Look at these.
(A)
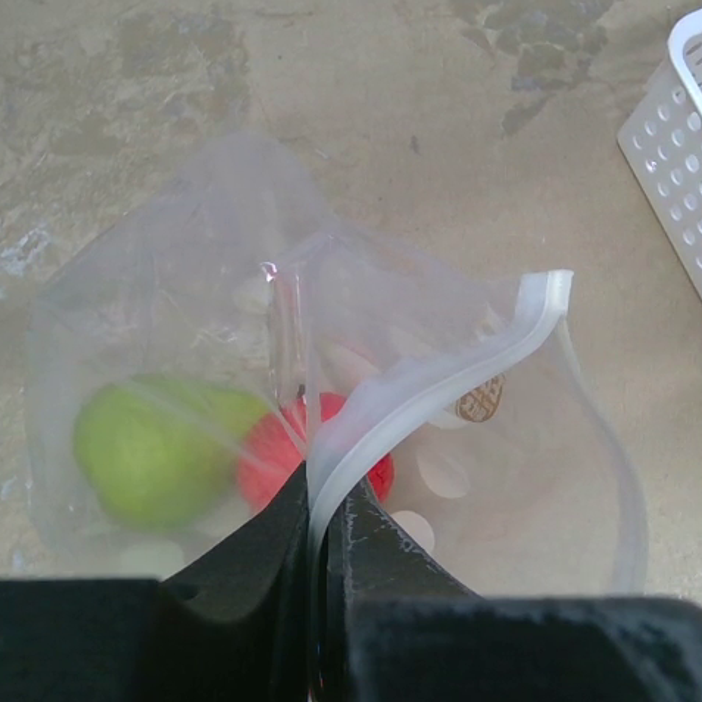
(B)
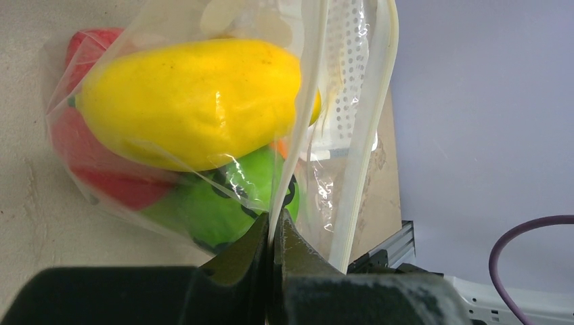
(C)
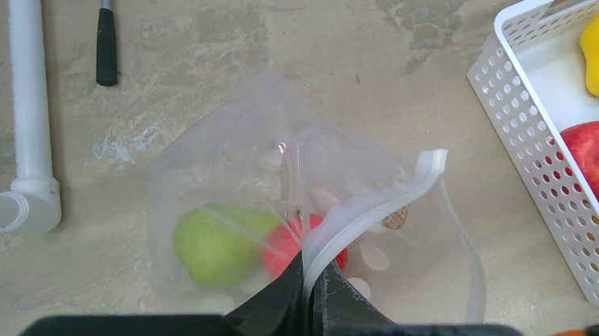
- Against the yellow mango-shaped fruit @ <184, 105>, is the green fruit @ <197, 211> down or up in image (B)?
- Down.
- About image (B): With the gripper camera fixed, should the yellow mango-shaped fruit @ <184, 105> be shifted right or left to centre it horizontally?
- Right.
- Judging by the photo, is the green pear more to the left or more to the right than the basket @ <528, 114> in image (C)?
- Left.
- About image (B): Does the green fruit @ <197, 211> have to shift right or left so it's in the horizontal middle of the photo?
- Right.
